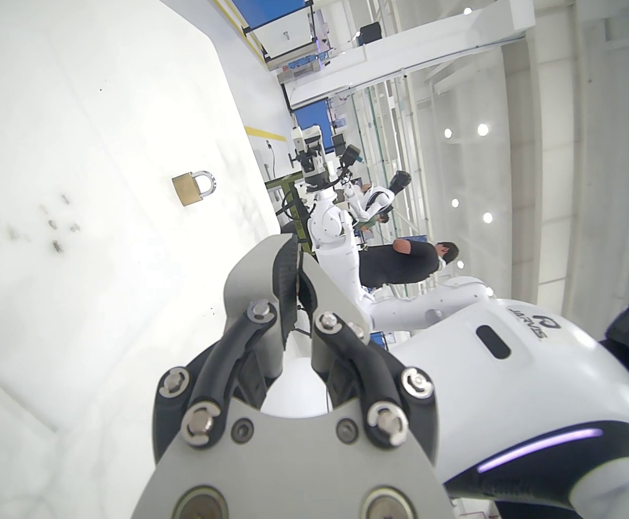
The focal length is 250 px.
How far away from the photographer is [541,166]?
3.187m

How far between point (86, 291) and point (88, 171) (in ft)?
0.398

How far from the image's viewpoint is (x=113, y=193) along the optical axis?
250 millimetres

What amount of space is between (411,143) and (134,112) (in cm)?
581.8

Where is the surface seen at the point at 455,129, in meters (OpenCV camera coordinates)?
(2.616, -2.412, 4.553)

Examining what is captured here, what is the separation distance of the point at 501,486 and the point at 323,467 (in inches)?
16.37

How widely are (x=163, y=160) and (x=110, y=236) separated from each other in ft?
0.544

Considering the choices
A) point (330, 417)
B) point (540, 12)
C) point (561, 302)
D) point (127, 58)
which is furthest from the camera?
point (561, 302)

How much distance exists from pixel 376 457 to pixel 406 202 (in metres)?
6.049

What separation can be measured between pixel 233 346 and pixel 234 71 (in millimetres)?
3627

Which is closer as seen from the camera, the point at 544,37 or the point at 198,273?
the point at 198,273

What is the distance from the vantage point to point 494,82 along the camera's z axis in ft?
11.724

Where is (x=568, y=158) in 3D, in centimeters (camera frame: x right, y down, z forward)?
(316.5, -125.4, 295.0)

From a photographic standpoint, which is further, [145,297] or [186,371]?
[145,297]

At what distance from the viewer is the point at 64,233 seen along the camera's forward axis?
0.193 meters

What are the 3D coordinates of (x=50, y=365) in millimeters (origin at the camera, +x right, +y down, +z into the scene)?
(-197, 80, 162)

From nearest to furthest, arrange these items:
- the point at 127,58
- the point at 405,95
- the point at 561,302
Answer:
the point at 127,58 → the point at 561,302 → the point at 405,95

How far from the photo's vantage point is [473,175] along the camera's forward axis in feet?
14.997

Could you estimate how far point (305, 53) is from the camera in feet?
14.403

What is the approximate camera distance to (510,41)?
298.5 centimetres

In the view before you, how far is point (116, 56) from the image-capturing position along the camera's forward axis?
0.938ft

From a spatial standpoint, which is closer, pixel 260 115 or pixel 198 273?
pixel 198 273

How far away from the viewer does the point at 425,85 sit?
4624mm
